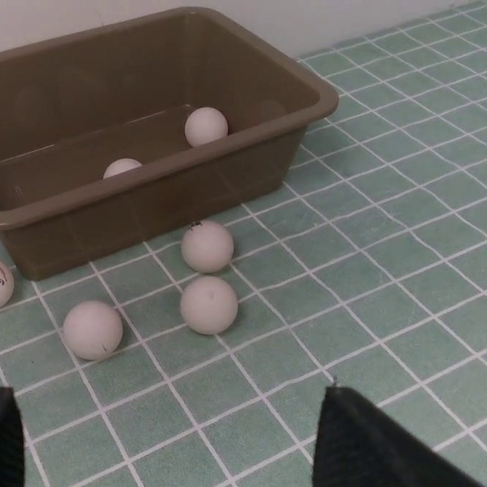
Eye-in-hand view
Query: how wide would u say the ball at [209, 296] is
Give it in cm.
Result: Roughly 3.9 centimeters.
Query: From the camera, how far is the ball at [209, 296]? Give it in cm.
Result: Roughly 43.9 centimeters.
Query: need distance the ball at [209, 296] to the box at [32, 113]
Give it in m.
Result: Roughly 0.287 meters.
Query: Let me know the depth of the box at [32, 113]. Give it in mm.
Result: Roughly 617 millimeters.
